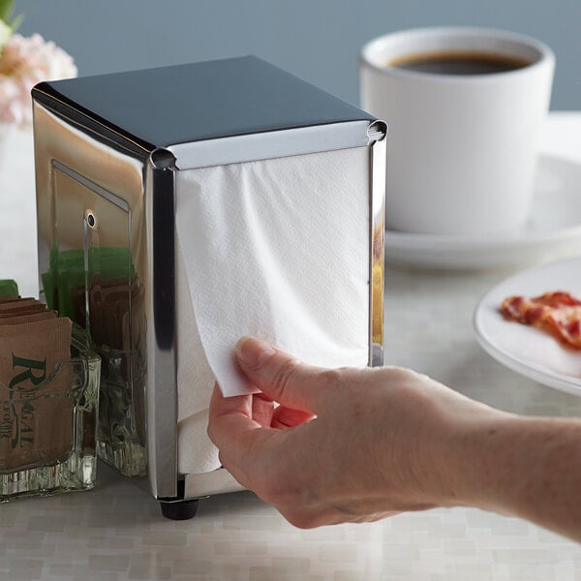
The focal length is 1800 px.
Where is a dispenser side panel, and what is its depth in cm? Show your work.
Pixel: (96, 269)
Edges: (64, 121), (137, 473)
Apparent size = sqrt((137 - 64)**2 + (473 - 121)**2) = 359 px
True size ~ 13.6 cm
Depth = focal length * true size / apparent size = 1800 * 13.6 / 359 = 68.2 cm
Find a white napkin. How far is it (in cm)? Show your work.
Pixel: (269, 272)
Edges: (179, 470), (327, 153)
Apparent size = sqrt((327 - 179)**2 + (470 - 153)**2) = 350 px
True size ~ 12.7 cm
Depth = focal length * true size / apparent size = 1800 * 12.7 / 350 = 65.3 cm
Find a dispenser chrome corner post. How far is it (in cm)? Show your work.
Pixel: (160, 323)
Edges: (160, 149), (163, 498)
Apparent size = sqrt((163 - 160)**2 + (498 - 149)**2) = 349 px
True size ~ 12.5 cm
Depth = focal length * true size / apparent size = 1800 * 12.5 / 349 = 64.5 cm
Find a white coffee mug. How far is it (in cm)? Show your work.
Pixel: (457, 128)
Edges: (449, 27), (467, 234)
Apparent size = sqrt((467 - 449)**2 + (234 - 27)**2) = 208 px
True size ~ 10.6 cm
Depth = focal length * true size / apparent size = 1800 * 10.6 / 208 = 91.7 cm
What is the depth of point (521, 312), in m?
0.81
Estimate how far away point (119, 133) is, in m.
0.65
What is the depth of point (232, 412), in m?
0.65
